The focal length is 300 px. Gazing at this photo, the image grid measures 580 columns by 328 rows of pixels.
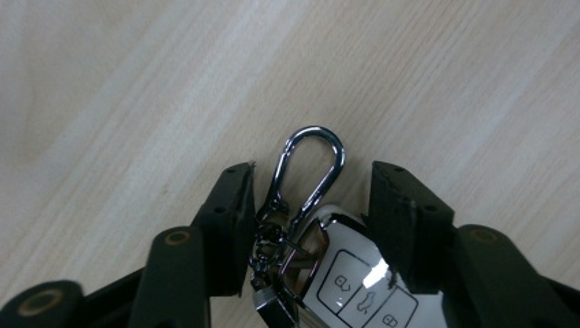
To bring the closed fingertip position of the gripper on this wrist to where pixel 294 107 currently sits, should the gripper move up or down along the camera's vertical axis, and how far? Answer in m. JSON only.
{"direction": "up", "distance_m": 0.028}

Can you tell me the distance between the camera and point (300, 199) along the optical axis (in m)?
0.111

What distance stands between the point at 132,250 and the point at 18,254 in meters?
0.044

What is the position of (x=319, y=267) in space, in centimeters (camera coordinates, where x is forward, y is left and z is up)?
(9.3, -0.9, -3.2)

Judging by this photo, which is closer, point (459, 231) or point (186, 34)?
point (459, 231)

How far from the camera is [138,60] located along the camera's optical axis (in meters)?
0.105

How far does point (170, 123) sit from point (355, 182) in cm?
7.2

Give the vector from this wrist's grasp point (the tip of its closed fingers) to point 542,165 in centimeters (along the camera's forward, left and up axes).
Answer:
(0.0, -8.8, 0.7)

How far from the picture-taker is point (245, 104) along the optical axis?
10.8 cm

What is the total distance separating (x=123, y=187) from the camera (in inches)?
4.37

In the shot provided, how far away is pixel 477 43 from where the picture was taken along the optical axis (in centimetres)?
10.7

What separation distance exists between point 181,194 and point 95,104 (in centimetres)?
4.5

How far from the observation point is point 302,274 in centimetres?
9.2

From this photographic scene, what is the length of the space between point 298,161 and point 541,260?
106 millimetres

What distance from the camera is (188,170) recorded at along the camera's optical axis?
111mm

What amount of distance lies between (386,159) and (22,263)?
14.6 centimetres

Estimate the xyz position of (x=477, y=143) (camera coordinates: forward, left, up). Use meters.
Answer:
(0.112, -0.071, 0.008)

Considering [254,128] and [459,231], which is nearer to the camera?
[459,231]

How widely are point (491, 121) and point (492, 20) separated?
3.6 centimetres

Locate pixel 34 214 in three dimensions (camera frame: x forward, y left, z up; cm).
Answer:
(11.2, 9.7, -1.9)

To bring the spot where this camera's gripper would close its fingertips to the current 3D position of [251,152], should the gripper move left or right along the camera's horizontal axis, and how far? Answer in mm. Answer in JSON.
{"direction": "left", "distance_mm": 24}

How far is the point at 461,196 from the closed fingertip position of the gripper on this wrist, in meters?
0.057

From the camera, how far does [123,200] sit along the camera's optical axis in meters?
0.112

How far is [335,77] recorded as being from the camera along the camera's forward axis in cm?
10.8
